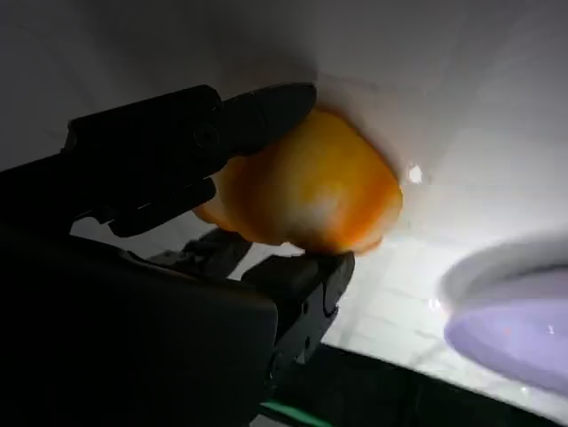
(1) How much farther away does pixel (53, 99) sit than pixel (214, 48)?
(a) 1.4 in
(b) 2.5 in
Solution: b
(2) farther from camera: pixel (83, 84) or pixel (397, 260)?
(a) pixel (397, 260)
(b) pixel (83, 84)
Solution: a
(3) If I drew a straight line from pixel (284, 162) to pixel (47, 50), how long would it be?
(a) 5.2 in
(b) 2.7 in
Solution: a
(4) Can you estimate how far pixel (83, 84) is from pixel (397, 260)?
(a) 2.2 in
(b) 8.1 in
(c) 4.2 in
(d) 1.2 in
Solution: b
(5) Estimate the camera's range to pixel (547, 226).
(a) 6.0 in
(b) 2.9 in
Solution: a
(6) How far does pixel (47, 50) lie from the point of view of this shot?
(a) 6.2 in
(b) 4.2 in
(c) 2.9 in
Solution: a
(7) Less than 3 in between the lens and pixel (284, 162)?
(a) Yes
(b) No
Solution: b
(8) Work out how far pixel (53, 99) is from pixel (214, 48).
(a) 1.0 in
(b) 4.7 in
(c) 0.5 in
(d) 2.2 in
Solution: b
